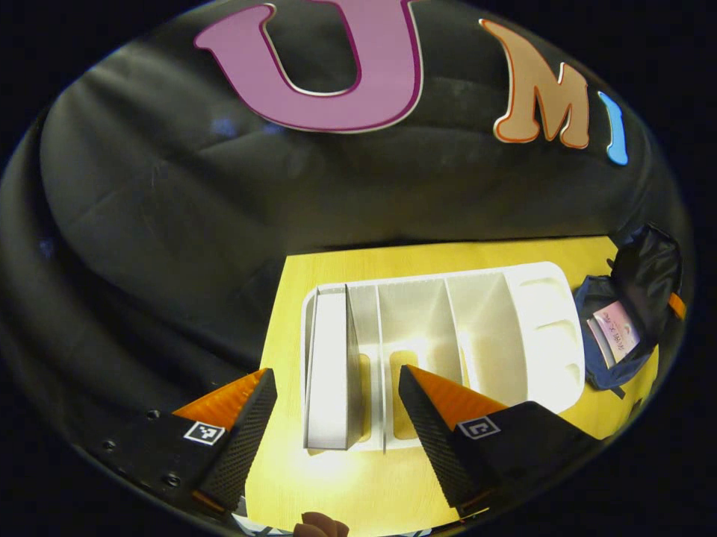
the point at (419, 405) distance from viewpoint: 104 millimeters
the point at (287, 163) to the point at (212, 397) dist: 353 millimeters
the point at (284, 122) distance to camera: 256 millimeters
